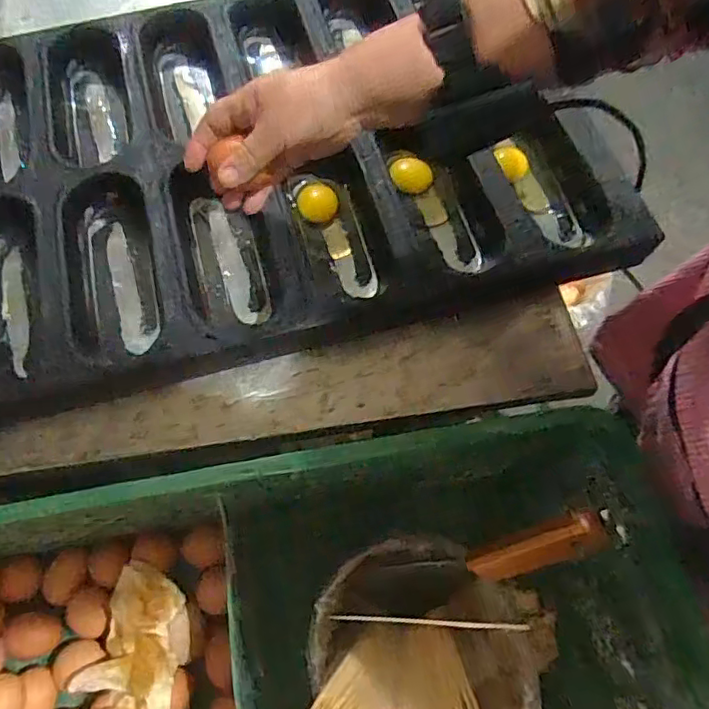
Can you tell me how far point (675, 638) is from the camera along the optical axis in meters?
0.47

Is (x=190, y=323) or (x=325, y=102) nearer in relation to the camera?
(x=325, y=102)

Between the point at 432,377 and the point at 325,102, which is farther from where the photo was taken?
the point at 432,377

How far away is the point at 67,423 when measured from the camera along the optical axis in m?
0.45

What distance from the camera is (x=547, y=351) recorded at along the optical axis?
490mm

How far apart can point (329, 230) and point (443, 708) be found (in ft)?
1.26

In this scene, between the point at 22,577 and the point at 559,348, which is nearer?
the point at 559,348

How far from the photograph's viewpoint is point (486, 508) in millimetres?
615

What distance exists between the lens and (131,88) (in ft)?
1.72

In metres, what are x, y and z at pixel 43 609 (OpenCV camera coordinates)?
(-0.294, 0.237, 0.542)

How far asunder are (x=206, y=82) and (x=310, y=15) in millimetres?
136

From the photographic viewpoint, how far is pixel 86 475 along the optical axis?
437 mm

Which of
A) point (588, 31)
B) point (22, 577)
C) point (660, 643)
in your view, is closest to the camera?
point (588, 31)

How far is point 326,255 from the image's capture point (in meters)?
0.50

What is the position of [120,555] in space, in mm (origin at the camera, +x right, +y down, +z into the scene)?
(-225, 189, 552)

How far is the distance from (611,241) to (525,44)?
0.20 meters

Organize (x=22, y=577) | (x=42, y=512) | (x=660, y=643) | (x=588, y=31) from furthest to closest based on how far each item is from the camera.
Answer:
(x=22, y=577)
(x=660, y=643)
(x=42, y=512)
(x=588, y=31)

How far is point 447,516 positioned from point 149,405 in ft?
1.07

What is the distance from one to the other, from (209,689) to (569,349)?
429 millimetres

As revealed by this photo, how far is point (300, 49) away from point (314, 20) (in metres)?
0.03

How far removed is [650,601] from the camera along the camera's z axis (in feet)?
1.59

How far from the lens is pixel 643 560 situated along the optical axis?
48.7 centimetres

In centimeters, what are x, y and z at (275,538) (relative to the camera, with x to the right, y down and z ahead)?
(-8.3, 18.3, 60.1)
